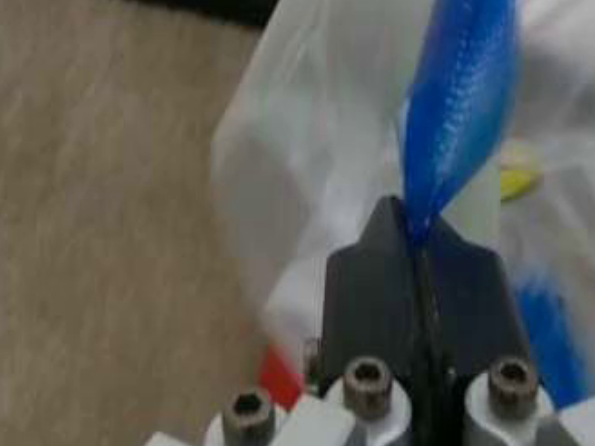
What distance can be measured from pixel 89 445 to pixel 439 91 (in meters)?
0.397

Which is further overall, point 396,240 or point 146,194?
point 146,194

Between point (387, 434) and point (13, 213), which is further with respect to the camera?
point (13, 213)

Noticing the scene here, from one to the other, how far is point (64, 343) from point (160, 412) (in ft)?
0.269

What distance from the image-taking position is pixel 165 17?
0.588 meters

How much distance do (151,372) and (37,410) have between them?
0.082 meters

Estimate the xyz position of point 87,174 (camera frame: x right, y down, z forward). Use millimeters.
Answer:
(-175, -30, 515)

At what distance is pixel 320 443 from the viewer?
0.076 m

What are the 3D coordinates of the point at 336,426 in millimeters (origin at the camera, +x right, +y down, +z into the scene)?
(5, 20, 78)

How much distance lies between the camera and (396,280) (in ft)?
0.366

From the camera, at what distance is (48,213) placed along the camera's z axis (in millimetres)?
493

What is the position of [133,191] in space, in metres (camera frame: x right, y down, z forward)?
(-0.140, -0.020, 0.524)

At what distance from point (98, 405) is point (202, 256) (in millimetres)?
125

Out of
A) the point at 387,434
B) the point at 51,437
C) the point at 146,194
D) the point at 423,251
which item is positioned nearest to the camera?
the point at 387,434

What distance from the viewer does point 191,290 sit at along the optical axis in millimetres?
512

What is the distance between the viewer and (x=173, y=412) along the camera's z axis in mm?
474

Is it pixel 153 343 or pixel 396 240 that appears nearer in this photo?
pixel 396 240

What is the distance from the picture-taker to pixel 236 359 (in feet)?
1.665

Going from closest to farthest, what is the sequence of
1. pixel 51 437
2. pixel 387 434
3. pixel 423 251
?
1. pixel 387 434
2. pixel 423 251
3. pixel 51 437

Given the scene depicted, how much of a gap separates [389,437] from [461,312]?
2.7cm

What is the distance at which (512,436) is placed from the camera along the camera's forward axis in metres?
0.083

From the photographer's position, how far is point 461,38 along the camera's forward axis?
12.2 cm

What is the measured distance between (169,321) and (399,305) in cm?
41.3
